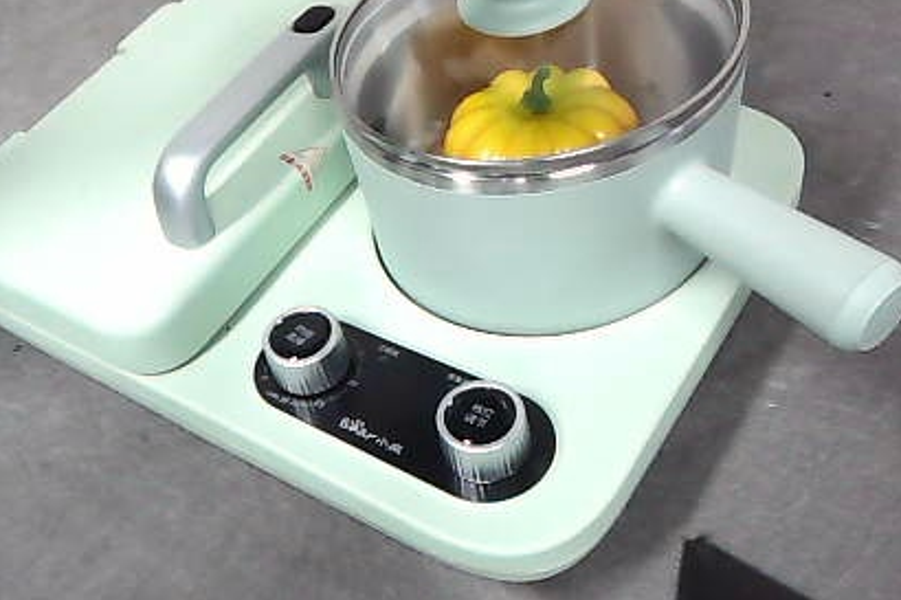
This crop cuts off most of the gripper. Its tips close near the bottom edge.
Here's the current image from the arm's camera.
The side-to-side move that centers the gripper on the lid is 8 cm to the right.
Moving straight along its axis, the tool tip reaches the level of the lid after 27 cm.
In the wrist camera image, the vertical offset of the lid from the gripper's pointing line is 5 cm up.
